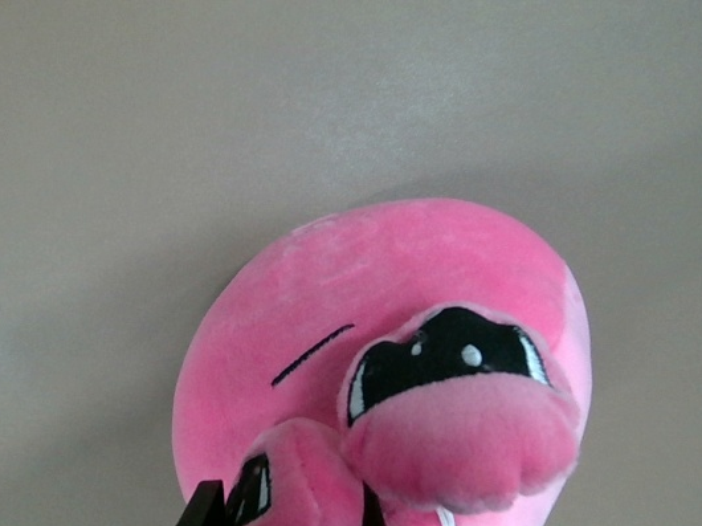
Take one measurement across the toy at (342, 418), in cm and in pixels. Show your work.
Actual span ≈ 17.3 cm
Endpoints: (175, 452), (590, 369)
Span in the image = √((590 − 175)² + (452 − 369)²) = 423 px
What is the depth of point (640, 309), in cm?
29.0
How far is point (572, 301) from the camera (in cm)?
20.7
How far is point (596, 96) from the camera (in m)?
0.264
